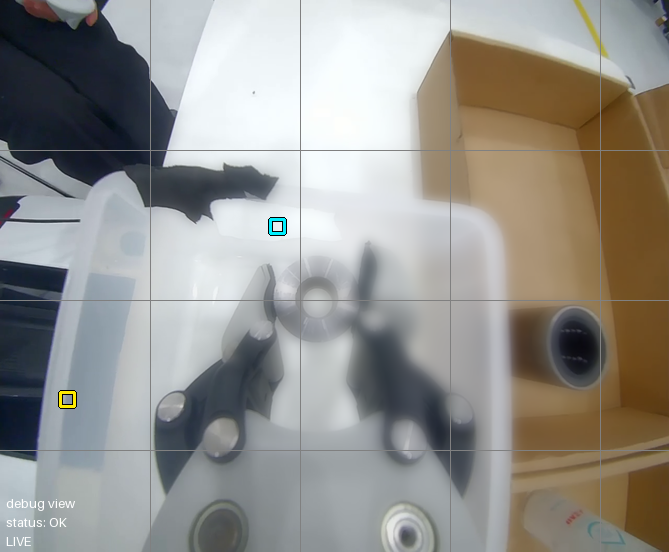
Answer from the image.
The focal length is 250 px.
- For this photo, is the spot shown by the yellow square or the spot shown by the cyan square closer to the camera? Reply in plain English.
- The spot shown by the yellow square is nearer.
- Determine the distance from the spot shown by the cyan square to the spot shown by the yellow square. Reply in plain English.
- Roughly 12.2 centimeters in a straight line.
